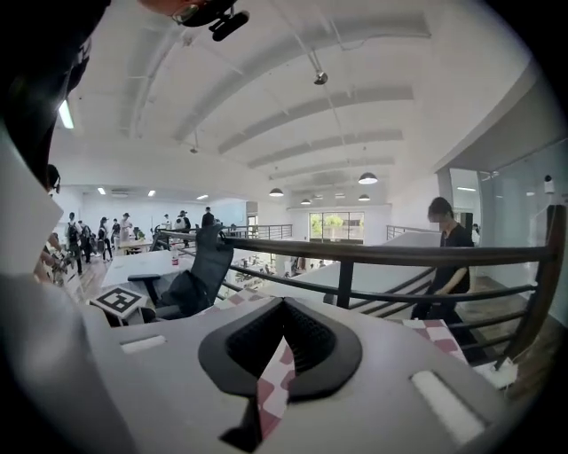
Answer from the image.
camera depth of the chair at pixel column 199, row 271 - 0.85 m
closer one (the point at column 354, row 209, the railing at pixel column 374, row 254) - the railing at pixel column 374, row 254
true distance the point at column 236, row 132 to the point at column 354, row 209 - 5.02 m
